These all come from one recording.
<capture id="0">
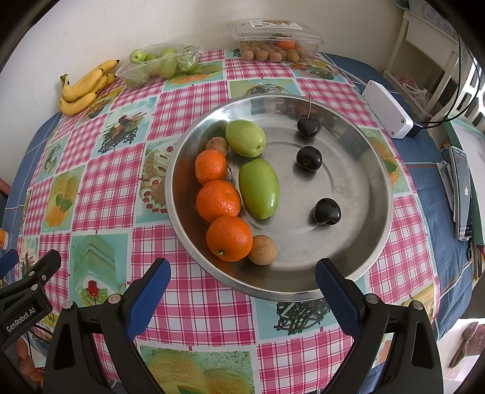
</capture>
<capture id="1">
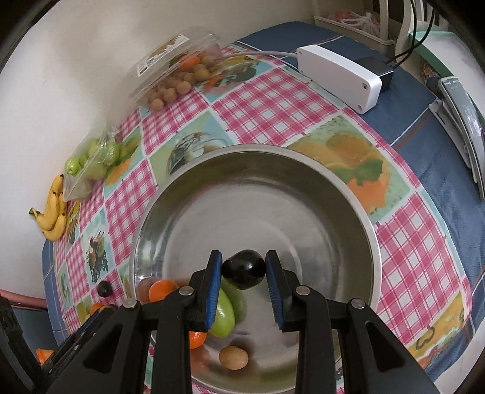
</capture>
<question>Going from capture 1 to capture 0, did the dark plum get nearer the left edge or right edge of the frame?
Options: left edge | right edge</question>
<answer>right edge</answer>
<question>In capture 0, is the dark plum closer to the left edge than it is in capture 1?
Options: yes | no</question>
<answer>no</answer>
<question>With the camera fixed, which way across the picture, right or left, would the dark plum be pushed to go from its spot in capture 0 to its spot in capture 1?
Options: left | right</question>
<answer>left</answer>
